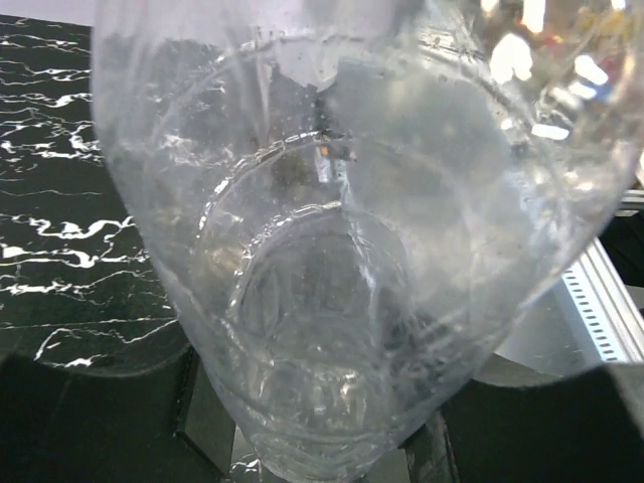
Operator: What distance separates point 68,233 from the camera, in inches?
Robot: 18 in
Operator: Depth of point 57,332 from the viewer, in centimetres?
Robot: 41 cm
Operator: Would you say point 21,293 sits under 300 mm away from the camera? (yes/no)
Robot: No
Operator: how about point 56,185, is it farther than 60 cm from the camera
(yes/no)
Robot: No
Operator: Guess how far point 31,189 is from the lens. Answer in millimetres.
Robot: 478 mm
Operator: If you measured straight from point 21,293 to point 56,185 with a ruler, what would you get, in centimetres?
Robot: 15 cm
